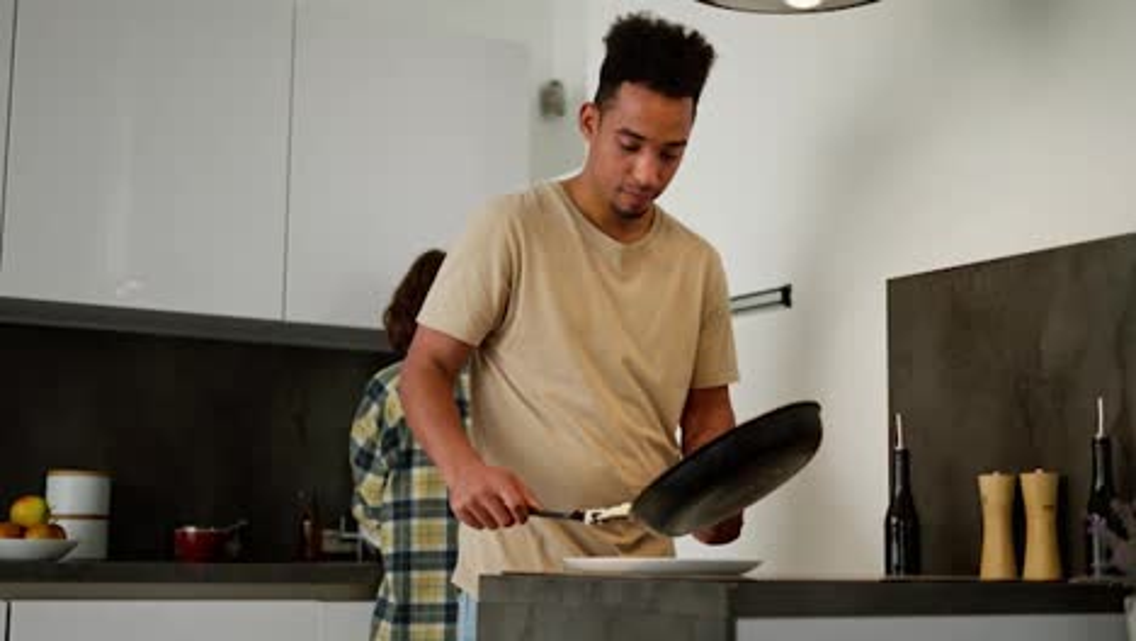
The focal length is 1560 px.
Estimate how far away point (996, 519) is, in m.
2.146
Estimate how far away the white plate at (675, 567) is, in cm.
160.1
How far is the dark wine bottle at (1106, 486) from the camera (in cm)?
199.7
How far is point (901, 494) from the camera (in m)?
2.330
